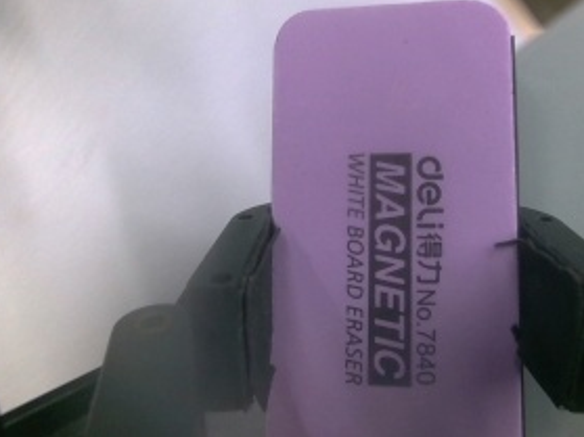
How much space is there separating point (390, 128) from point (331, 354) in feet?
0.133

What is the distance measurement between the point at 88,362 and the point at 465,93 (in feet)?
0.392

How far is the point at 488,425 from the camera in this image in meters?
0.071

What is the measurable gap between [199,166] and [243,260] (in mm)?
112

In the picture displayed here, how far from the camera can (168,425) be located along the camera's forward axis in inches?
1.93

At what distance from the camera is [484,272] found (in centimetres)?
7.3

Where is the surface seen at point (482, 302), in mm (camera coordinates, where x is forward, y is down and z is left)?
(73, 14, -32)

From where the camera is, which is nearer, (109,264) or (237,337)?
(237,337)

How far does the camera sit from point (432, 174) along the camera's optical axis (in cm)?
7.6

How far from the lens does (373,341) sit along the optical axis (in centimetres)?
7.6

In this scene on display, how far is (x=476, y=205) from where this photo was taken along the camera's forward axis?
7.4 cm

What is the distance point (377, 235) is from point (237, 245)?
0.024 meters

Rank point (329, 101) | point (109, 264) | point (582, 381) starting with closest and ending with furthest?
point (582, 381), point (329, 101), point (109, 264)

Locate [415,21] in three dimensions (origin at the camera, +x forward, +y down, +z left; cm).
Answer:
(8.0, -3.6, -2.2)

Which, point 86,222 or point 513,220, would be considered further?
point 86,222

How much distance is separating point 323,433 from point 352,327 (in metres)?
0.019

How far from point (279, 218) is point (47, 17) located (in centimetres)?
16.3

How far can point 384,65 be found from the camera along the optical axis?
0.081 meters

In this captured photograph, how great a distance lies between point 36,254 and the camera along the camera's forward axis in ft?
0.470

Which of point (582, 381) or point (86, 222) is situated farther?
point (86, 222)

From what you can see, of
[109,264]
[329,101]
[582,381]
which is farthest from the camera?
[109,264]

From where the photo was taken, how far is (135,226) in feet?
0.517

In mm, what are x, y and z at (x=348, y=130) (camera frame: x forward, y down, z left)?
(81, -16, -10)
